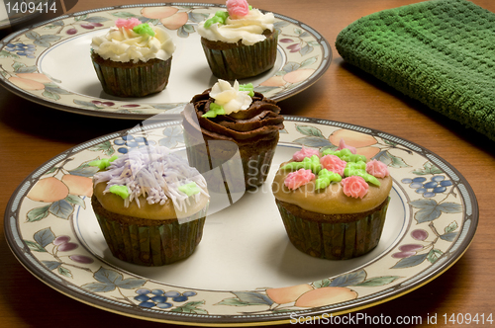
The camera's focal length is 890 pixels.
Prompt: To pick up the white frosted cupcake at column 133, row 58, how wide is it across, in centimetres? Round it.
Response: Best guess: 6 centimetres.

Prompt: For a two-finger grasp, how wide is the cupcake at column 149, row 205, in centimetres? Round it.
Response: My estimate is 7 centimetres.

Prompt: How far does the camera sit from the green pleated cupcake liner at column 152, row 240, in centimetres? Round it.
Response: Close to 53 centimetres.

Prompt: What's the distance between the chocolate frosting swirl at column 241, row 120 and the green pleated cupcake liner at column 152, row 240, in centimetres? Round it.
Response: Approximately 12 centimetres.

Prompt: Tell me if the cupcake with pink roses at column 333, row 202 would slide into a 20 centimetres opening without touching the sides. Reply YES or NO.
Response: YES.

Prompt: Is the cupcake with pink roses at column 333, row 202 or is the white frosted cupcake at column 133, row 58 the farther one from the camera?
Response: It would be the white frosted cupcake.

